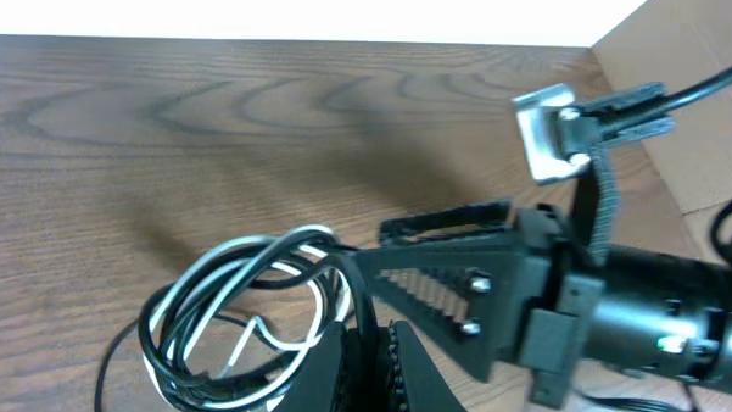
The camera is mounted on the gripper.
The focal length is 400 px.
**Tell me the distance from the camera to point (x=669, y=11). Measure in m. Digits only.**
0.737

**In this picture, how far from the camera is point (x=361, y=161)? Measure in m. Digits only.**
0.515

**Of the two, point (x=350, y=78) and point (x=216, y=335), which one is farther back?**
point (x=350, y=78)

**How far does point (x=459, y=81) lie from the point of view of this shot? Measure in m. Digits only.**
0.654

**Please report the distance between the lens and point (x=518, y=355). Measure in m. Digits only.**
0.164

